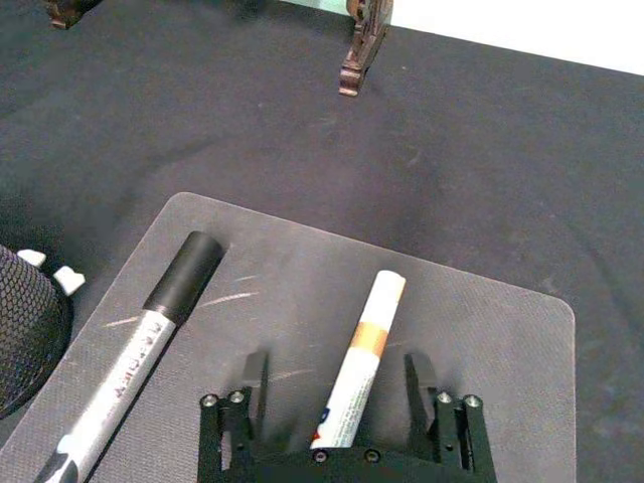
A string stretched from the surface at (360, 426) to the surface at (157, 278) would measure 4.8 inches.
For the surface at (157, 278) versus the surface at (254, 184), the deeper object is the surface at (254, 184).
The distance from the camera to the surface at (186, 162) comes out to 9.7 inches.
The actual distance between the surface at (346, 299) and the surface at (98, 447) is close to 4.7 inches.
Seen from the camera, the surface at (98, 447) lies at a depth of 5.9 inches.
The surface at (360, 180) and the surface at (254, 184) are 2.5 inches apart.
